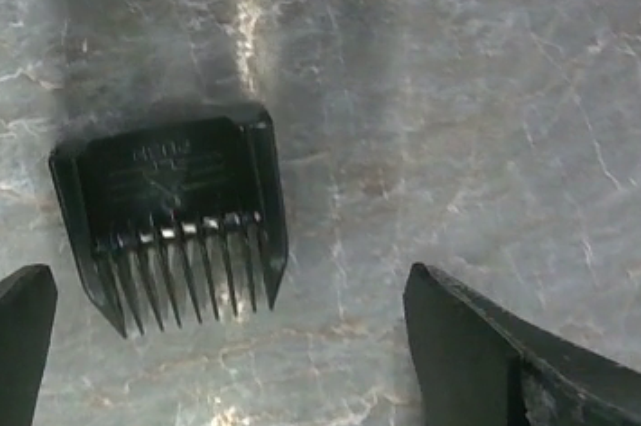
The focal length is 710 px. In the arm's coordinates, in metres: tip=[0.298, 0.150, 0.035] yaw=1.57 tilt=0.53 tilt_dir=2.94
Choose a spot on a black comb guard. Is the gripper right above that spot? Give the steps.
Black comb guard: at (172, 208)
Where the gripper would land: (222, 250)
Gap right in the image: about -0.011 m
Gap up in the image: about 0.011 m
Image right, in the arm's axes = (cos(yaw), sin(yaw)) = (cos(1.57), sin(1.57)) = (0.001, 1.000)
Image up, in the arm's axes = (-sin(yaw), cos(yaw)) = (-1.000, 0.001)
Move = gap right * image right + gap up * image up = -0.011 * (0.001, 1.000) + 0.011 * (-1.000, 0.001) = (-0.011, -0.011) m
New position = tip + move = (0.298, 0.150) + (-0.011, -0.011) = (0.287, 0.139) m
Distance to move = sqrt((-0.011)^2 + (-0.011)^2) = 0.016 m
Lined up (within 0.02 m)? 0.016 < 0.02, so yes
